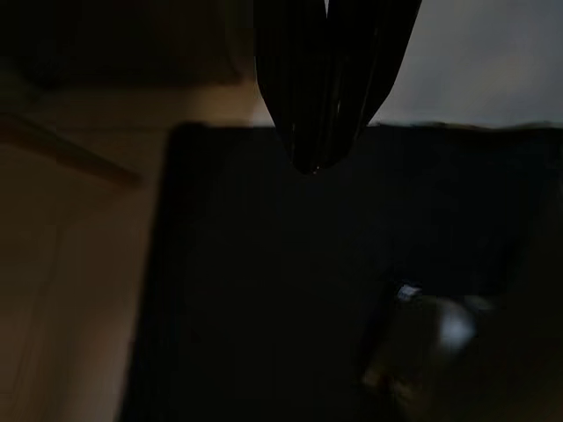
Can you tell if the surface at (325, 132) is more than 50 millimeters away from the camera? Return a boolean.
True
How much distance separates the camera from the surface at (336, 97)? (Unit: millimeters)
Looks like 76 millimeters.
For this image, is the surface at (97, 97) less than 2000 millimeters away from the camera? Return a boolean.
True
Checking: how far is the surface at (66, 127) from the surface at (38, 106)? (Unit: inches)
About 4.2 inches apart.
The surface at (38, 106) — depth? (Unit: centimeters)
Close to 84.8 centimeters.
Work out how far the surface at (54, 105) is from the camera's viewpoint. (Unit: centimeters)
Its depth is about 84.3 centimeters.
